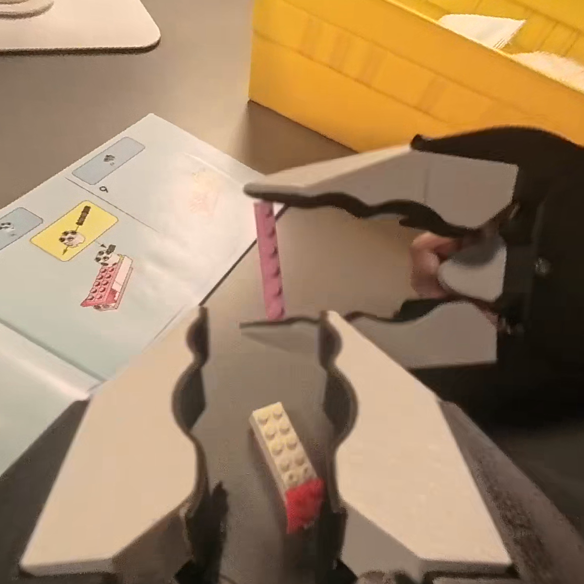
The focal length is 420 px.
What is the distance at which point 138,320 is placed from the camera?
22.3cm

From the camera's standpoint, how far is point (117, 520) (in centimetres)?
6.2

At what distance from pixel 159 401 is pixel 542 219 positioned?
153 mm

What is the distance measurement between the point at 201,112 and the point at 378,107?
0.135 meters

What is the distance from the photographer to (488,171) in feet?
0.555

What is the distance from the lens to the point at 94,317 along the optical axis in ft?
0.712

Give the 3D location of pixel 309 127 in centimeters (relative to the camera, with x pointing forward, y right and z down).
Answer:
(37.5, 1.3, -13.0)

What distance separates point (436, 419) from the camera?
0.287 ft

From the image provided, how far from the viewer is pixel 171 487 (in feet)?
0.224

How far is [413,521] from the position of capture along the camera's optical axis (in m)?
0.065

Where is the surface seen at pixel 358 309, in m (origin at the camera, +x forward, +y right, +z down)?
(0.271, 0.041, 0.014)

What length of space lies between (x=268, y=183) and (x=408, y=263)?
6.61 inches

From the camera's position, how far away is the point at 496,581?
5.7 centimetres

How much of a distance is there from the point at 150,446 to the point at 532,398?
0.849 feet

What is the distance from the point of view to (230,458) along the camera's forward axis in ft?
0.627

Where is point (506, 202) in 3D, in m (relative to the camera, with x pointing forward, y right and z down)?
(0.170, 0.079, -0.031)

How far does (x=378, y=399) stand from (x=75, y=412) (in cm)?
6.6
